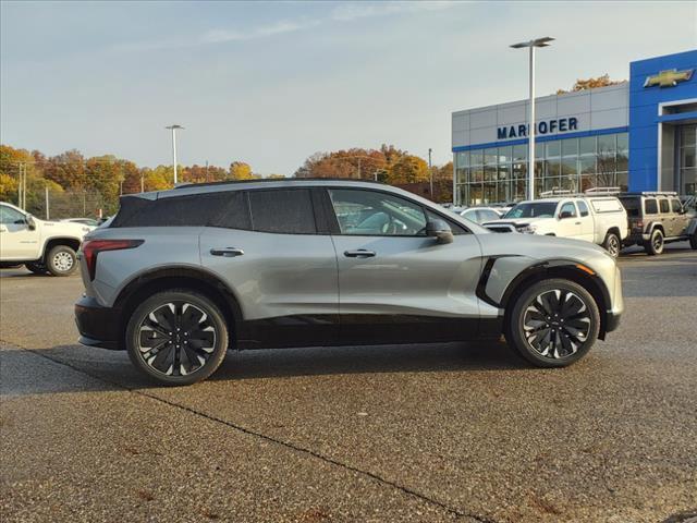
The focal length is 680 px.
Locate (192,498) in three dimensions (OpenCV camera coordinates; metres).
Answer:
(-0.80, 1.22, 3.48)

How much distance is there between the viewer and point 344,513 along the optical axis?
128 inches

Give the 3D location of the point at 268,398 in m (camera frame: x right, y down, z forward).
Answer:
(-0.63, 1.08, 5.34)

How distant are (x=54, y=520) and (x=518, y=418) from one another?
292cm

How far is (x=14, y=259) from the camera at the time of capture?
1683 centimetres

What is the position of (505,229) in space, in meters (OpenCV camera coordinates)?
(1.80, -0.37, 7.77)

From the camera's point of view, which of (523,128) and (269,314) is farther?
(523,128)

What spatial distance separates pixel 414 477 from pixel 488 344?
373cm

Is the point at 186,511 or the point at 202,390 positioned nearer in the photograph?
the point at 186,511

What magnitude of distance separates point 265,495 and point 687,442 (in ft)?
8.34

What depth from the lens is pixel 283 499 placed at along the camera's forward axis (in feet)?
11.3

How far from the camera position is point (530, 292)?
5.90m

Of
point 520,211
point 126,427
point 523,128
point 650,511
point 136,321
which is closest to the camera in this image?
point 650,511

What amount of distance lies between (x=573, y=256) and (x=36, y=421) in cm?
453

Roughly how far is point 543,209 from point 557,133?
30.3 m

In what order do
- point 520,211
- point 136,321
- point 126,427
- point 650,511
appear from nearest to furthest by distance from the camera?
point 650,511
point 126,427
point 136,321
point 520,211

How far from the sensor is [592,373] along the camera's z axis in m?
5.84

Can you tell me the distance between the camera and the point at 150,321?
5617 mm

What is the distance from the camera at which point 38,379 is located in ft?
20.0

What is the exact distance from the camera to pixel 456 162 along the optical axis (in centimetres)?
5369

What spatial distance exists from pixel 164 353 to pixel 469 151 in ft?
162

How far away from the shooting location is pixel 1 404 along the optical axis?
5.29 metres

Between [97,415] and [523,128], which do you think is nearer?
[97,415]
